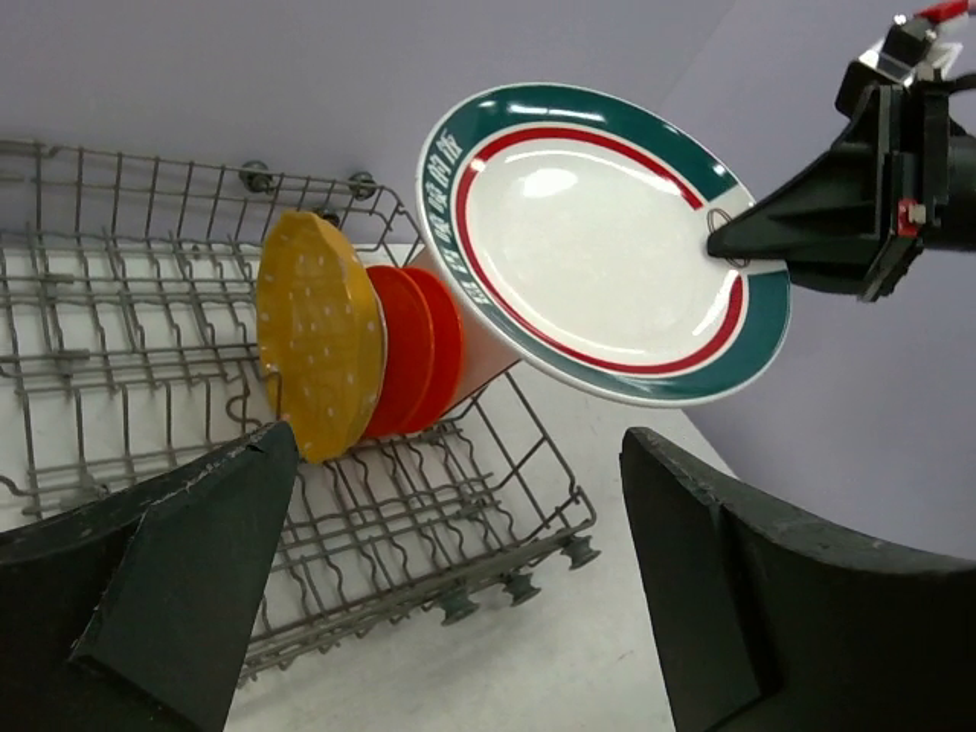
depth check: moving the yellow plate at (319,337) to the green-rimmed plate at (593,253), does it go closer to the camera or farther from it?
Closer
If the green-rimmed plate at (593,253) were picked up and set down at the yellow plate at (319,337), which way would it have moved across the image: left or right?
Left
